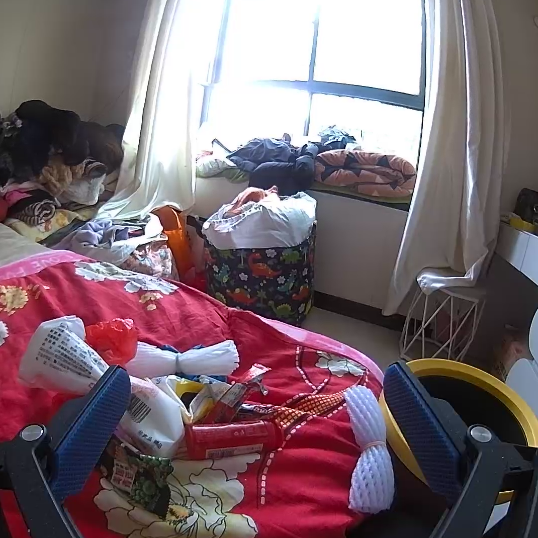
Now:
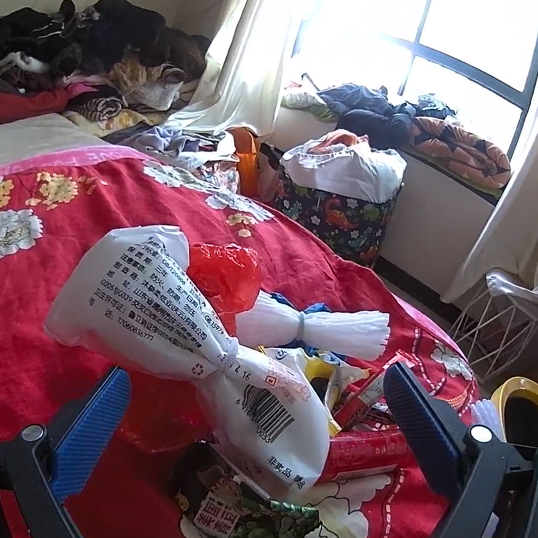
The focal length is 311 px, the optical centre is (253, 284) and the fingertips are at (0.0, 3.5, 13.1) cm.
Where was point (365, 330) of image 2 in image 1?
[215, 354]
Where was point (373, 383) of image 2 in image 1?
[231, 390]
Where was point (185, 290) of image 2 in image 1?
[79, 347]
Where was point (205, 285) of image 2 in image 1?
[101, 346]
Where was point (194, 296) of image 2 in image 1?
[85, 349]
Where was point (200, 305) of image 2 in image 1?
[90, 354]
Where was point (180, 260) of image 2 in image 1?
[79, 333]
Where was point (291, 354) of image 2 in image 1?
[165, 379]
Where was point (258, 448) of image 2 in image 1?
[132, 426]
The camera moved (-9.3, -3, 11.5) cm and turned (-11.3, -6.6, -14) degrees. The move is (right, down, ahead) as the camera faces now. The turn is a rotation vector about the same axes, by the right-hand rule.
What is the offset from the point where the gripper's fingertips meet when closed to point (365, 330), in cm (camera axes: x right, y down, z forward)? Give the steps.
In image 1: (215, 354)
Lens distortion: small
Without the rotation = (215, 354) rotated by (11.3, 6.6, 14) degrees = (243, 285)
Disparity in x = 243 - 365 = -122 px
Pixels from centre = 243 - 253 = -10 px
Depth = (focal length * move right - pixels from centre * move ahead) / disparity = (311 * (-9.3) - (-10) * 11.5) / (-122) = (-2892.3 - (-115)) / (-122) = -2777.3 / (-122) = 22.8 cm
Right of the camera: about 8.7 cm
Down from the camera: about 3.5 cm
Offset = (right, down, depth) - fingertips = (8.7, 3.5, 22.8) - (0.0, 3.5, 13.1) = (8.7, 0.0, 9.7) cm
If I closed now, would that point be between the fingertips? no
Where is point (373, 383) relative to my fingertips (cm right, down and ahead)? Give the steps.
In image 1: (231, 390)
Lens distortion: too large to triangulate
Estimated depth: about 21.1 cm
Right of the camera: about 9.0 cm
Down from the camera: about 7.4 cm
Offset = (right, down, depth) - fingertips = (9.0, 7.4, 21.1) - (0.0, 3.5, 13.1) = (9.0, 3.9, 8.0) cm
If I closed now, would that point be between the fingertips? no
